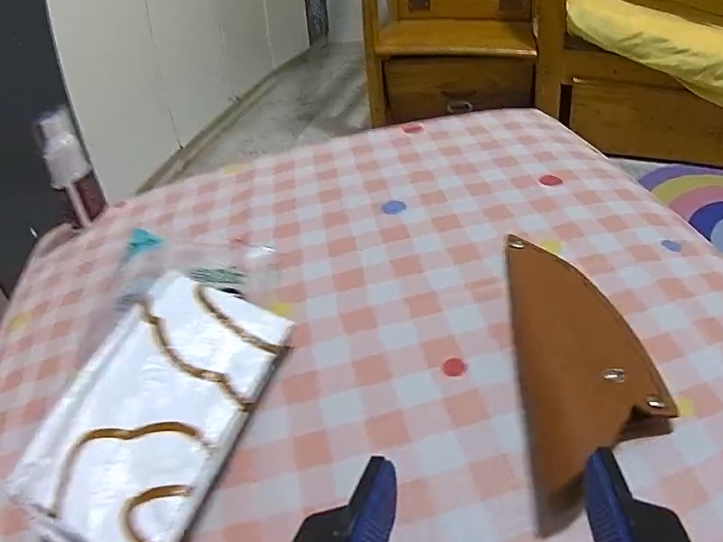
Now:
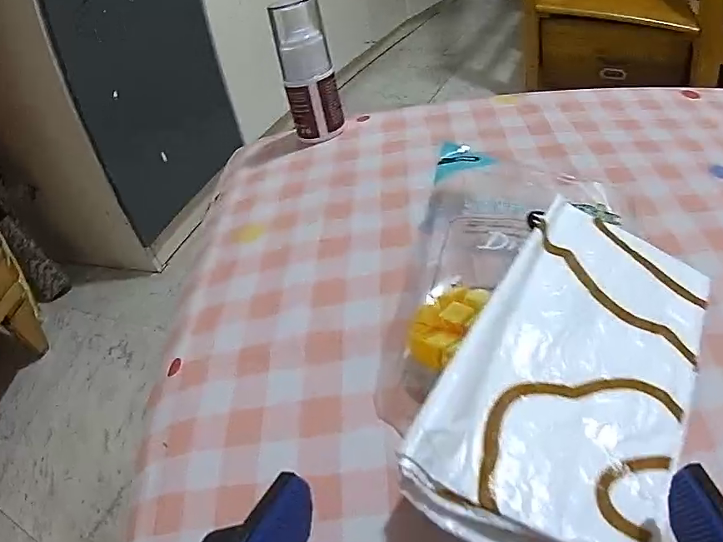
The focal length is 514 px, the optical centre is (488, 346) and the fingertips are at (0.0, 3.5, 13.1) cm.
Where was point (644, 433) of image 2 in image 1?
[175, 466]
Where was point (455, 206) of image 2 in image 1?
[138, 284]
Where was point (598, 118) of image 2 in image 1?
[301, 174]
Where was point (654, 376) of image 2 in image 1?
[197, 419]
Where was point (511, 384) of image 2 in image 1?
[86, 430]
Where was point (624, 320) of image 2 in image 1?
[187, 372]
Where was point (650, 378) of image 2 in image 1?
[193, 421]
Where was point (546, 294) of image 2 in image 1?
[132, 356]
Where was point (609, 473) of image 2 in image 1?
[138, 498]
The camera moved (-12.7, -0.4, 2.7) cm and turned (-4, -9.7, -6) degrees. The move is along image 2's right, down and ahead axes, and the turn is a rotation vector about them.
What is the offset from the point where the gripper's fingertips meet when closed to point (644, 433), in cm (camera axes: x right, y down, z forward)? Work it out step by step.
Same point in image 1: (175, 466)
Lens distortion: too large to triangulate
Depth: about 13.8 cm
Right of the camera: about 4.4 cm
Down from the camera: about 2.4 cm
Offset = (right, down, depth) - fingertips = (4.4, 2.4, 13.8) - (0.0, 3.5, 13.1) = (4.4, -1.1, 0.7) cm
Between the fingers? maybe
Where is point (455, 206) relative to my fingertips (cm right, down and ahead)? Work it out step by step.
Same point in image 1: (138, 284)
Lens distortion: too large to triangulate
Depth: about 21.0 cm
Right of the camera: about -1.4 cm
Down from the camera: about -5.9 cm
Offset = (right, down, depth) - fingertips = (-1.4, -5.9, 21.0) - (0.0, 3.5, 13.1) = (-1.4, -9.4, 7.9) cm
Between the fingers? no
